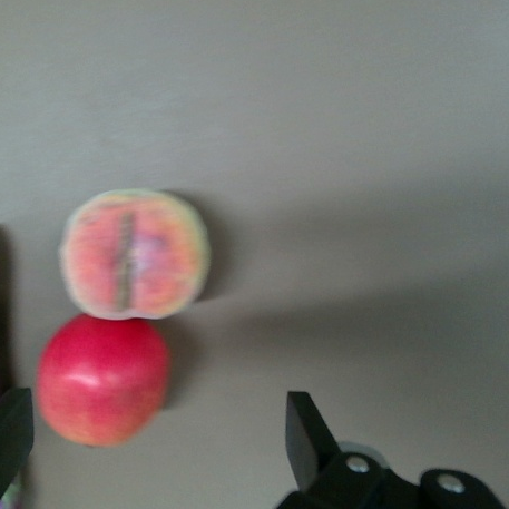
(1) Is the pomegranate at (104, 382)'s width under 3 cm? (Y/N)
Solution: N.
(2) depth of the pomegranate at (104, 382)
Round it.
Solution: 9 in.
